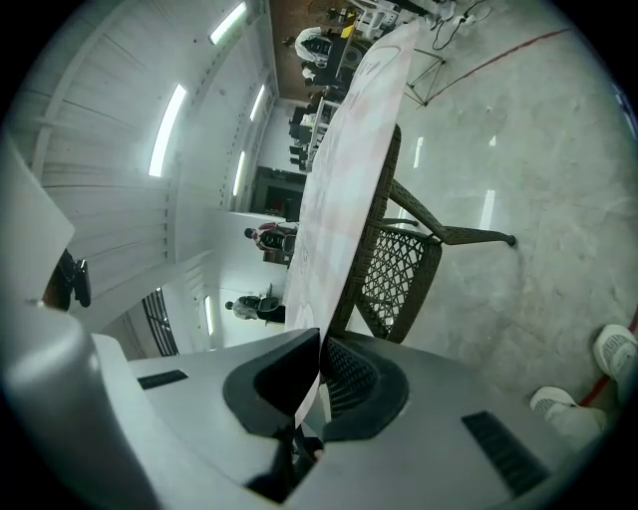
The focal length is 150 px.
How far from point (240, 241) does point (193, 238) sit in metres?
1.06

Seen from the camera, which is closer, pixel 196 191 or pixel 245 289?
pixel 196 191

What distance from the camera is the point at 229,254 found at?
10.807 feet

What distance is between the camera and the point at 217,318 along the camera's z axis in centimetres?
344.5

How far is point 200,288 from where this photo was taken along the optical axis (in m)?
3.14

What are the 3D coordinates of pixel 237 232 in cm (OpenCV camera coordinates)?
(-193.6, -54.1, 326.8)

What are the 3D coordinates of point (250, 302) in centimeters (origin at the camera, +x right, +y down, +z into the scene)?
(-135.6, 91.7, 272.6)

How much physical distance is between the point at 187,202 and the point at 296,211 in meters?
2.33

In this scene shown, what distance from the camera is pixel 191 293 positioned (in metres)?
2.81

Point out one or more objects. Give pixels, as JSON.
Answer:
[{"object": "tablecloth", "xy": [344, 190]}, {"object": "wicker table", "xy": [398, 263]}]

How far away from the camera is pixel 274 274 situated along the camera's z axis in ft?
11.30

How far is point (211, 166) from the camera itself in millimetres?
2688

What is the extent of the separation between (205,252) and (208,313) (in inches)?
59.25

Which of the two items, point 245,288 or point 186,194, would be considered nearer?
point 186,194

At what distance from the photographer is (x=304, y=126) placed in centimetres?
220.5

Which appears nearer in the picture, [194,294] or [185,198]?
[185,198]

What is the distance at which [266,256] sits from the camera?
335.4 cm

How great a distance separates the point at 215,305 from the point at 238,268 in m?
1.27
